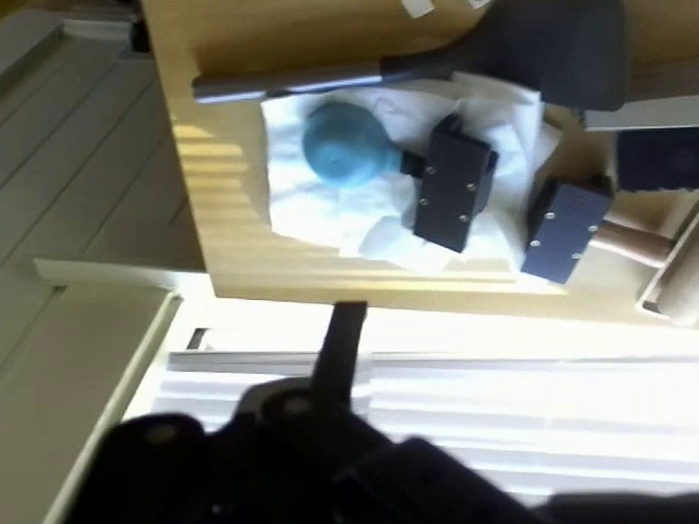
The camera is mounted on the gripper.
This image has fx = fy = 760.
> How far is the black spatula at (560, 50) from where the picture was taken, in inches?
approx. 20.7 inches
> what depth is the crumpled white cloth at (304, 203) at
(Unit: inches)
approx. 26.5 inches
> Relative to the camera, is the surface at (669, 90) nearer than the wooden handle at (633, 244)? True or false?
true
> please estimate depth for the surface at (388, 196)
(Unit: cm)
approx. 63.2 centimetres
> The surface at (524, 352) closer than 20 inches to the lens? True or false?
false
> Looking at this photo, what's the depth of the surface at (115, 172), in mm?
approx. 1066 millimetres
